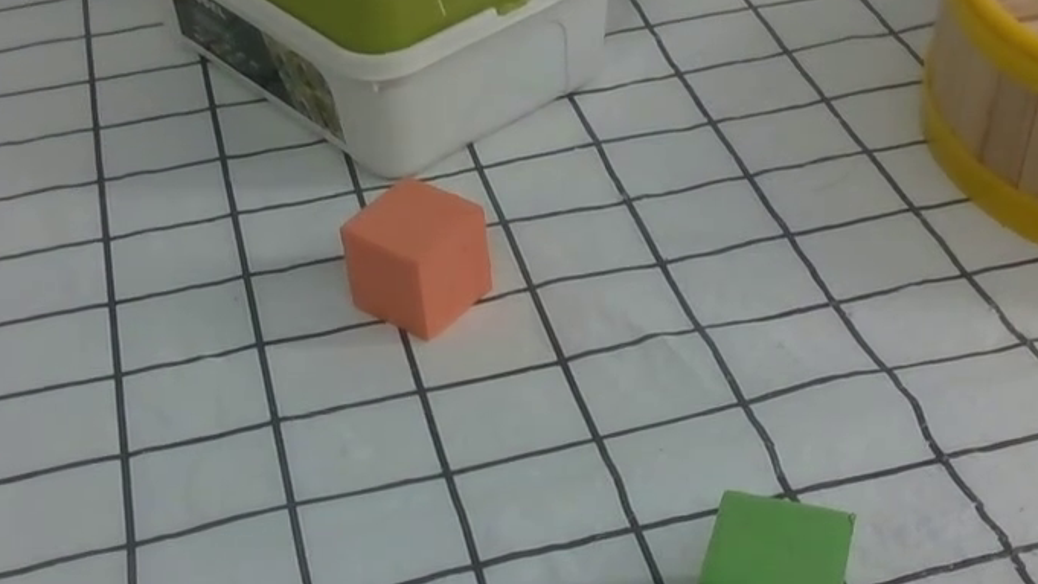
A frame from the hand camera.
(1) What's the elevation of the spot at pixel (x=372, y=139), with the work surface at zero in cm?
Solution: Around 1.9 cm.
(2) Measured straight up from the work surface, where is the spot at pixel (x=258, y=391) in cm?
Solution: Around 0.0 cm.
